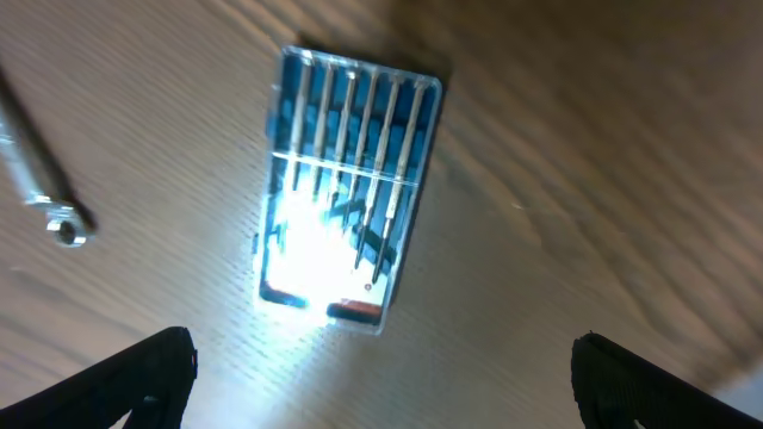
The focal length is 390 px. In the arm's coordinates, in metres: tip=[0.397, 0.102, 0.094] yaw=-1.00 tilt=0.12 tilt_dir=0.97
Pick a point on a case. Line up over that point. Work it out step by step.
Case: at (346, 190)
Going straight down, the gripper lands at: (392, 214)
Error right in the picture ≈ -0.022 m
Error up in the picture ≈ 0.012 m
Picture right, in the arm's axes = (cos(yaw), sin(yaw)) = (cos(-1.00), sin(-1.00)) = (0.540, -0.841)
Picture up, in the arm's axes = (-sin(yaw), cos(yaw)) = (0.841, 0.540)
Move = error right × picture right + error up × picture up = -0.022 × (0.540, -0.841) + 0.012 × (0.841, 0.540) = (-0.002, 0.025) m
Target = tip + move = (0.397, 0.102) + (-0.002, 0.025) = (0.395, 0.127) m
Distance to move = √((-0.002)² + 0.025²) = 0.025 m
Already lined up (within 0.02 m)? 0.025 ≥ 0.02, so no
